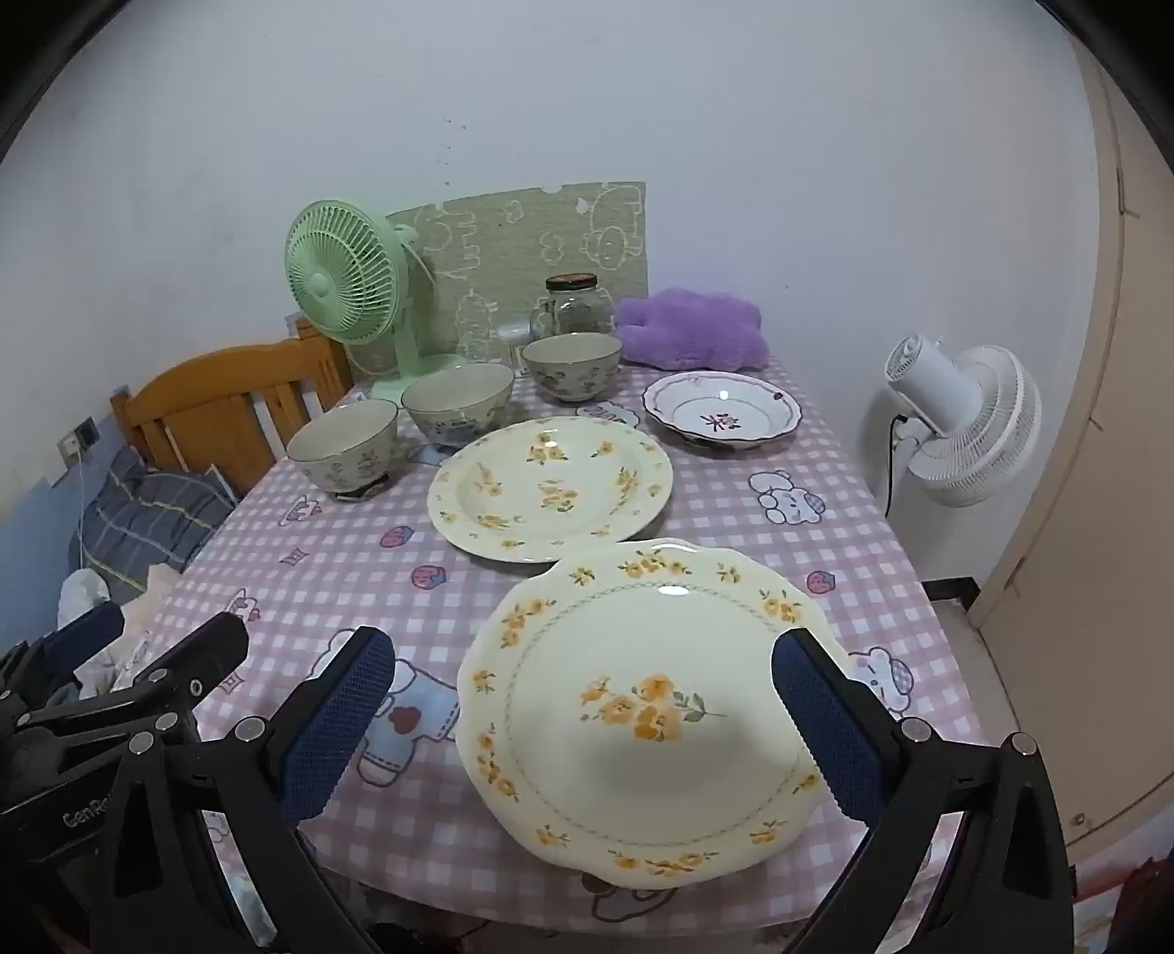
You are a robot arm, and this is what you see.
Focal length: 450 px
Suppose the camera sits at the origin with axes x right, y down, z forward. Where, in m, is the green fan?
(-0.283, -0.284, 0.437)
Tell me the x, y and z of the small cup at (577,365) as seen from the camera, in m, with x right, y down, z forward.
(-0.007, -0.152, 0.487)
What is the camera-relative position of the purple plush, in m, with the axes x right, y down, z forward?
(0.134, -0.243, 0.594)
